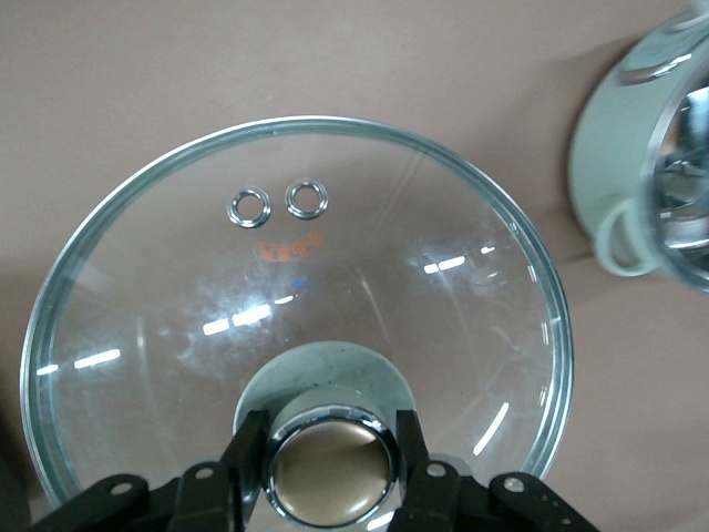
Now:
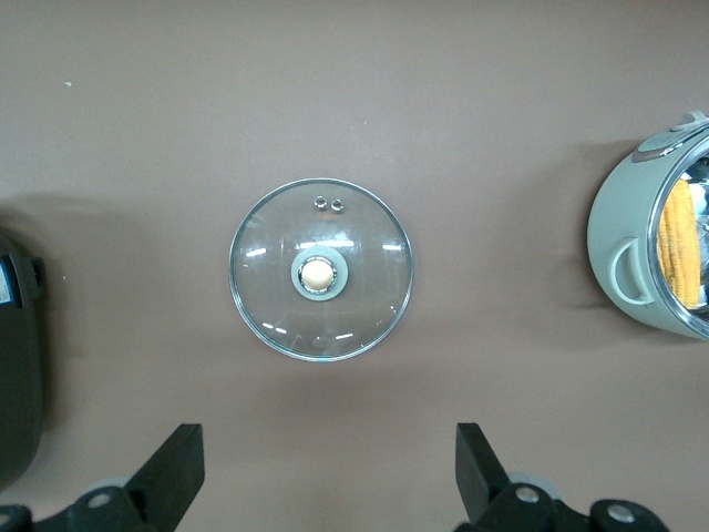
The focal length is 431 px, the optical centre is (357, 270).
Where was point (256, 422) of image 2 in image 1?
hidden
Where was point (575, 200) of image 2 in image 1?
[552, 135]
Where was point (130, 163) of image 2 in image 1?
[3, 215]
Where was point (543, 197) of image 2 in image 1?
[511, 142]
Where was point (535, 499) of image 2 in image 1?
on the gripper
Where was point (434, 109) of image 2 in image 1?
[353, 58]
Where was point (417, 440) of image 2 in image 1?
hidden
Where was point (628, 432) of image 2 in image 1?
[637, 374]
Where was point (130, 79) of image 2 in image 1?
out of view
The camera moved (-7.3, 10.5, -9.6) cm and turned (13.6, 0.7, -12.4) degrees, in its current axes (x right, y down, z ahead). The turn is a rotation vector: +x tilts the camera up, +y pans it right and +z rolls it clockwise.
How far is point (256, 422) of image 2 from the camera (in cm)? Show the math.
Match in image 1: hidden, so can't triangulate
Depth by eye ≈ 58.1 cm
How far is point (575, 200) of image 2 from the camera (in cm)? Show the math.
Match in image 1: (552, 135)
Lens distortion: small
Without the rotation = (552, 135) rotated by (-13.6, -0.7, 12.4) degrees = (552, 283)
Disparity in y = 283 - 200 = 83 px
Pixels from centre = 283 - 270 = 13 px
Depth = (focal length · move down - pixels from centre · move ahead) / disparity = (431 · 10.5 - 13 · (-9.6)) / 83 = (4525.5 - (-124.8)) / 83 = 4650.3 / 83 = 56.0 cm
